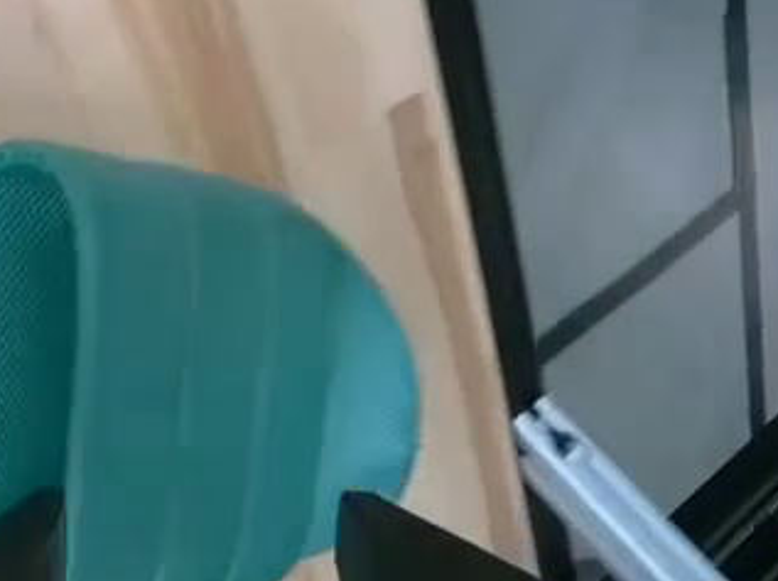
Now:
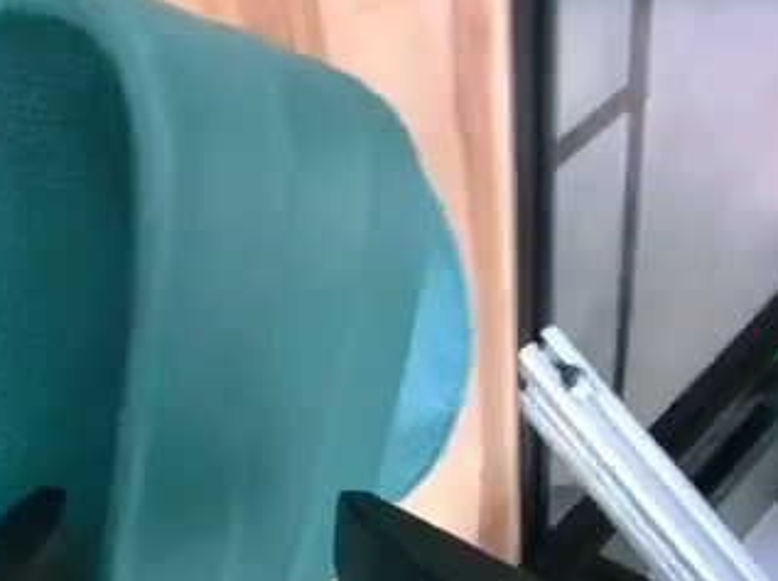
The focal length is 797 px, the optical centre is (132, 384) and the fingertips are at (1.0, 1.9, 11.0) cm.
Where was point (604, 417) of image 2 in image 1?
[600, 479]
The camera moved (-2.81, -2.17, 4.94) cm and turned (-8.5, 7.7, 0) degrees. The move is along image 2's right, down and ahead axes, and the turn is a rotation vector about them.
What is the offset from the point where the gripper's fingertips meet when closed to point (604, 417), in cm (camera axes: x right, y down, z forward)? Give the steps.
Same point in image 1: (600, 479)
Lens distortion: small
Without the rotation = (600, 479) rotated by (8.5, -7.7, 0) degrees = (463, 358)
Shift in x = 463 − 604 = -141 px
Pixels from centre = 463 − 132 = 331 px
Depth = (focal length × move right − pixels from centre × move ahead) ÷ shift = (797 × (-2.81) − 331 × 4.94) ÷ (-141) = (-2239.57 − 1635.14) ÷ (-141) = -3874.71 ÷ (-141) = 27.5 cm
Right of the camera ≈ 16.5 cm
Down from the camera ≈ 1.2 cm
Offset = (right, down, depth) − fingertips = (16.5, 1.2, 27.5) − (1.0, 1.9, 11.0) = (15.5, -0.7, 16.5) cm
Is that point where the fingertips would close? no
